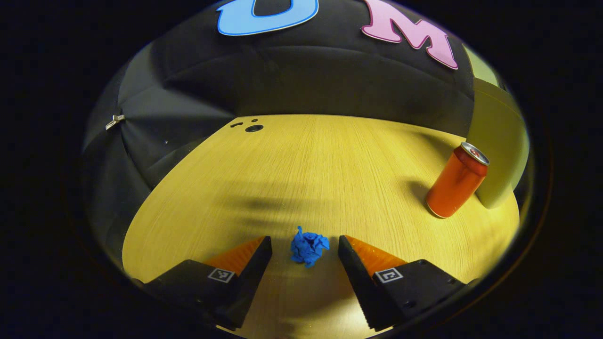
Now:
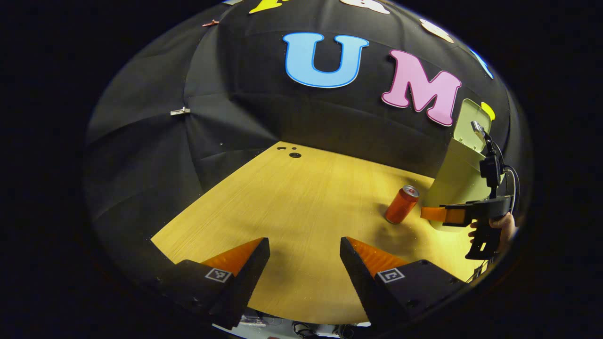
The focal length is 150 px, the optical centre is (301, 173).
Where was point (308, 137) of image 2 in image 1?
[272, 101]
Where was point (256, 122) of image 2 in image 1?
[198, 102]
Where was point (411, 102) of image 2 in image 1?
[403, 38]
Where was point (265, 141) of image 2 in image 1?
[216, 121]
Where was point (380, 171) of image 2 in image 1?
[387, 129]
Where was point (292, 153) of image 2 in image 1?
[250, 126]
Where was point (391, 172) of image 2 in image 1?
[402, 128]
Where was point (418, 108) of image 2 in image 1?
[415, 45]
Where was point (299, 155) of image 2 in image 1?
[260, 127]
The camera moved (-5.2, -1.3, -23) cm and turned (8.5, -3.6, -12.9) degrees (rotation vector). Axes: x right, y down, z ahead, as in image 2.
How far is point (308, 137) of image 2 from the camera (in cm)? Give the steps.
In image 1: (272, 101)
Lens distortion: too large to triangulate
Estimated depth ~ 67.6 cm
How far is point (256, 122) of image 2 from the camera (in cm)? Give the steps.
In image 1: (198, 102)
Lens distortion: too large to triangulate
Estimated depth ~ 67.3 cm
